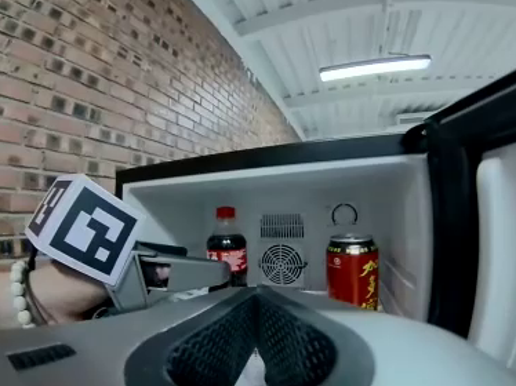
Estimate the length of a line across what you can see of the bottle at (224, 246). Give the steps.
Physical span: about 5.6 cm
Edges: (207, 246), (246, 246)
Span in the image = 246 - 207 = 39 px
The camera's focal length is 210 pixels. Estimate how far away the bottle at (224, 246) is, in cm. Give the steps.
Depth = focal length * physical span / span in the image = 210 * 5.6 / 39 = 30.2 cm
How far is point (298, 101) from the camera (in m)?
2.997
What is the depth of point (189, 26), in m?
0.977
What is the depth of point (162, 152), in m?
0.849
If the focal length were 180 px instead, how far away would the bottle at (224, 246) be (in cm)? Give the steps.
Depth = focal length * physical span / span in the image = 180 * 5.6 / 39 = 25.8 cm
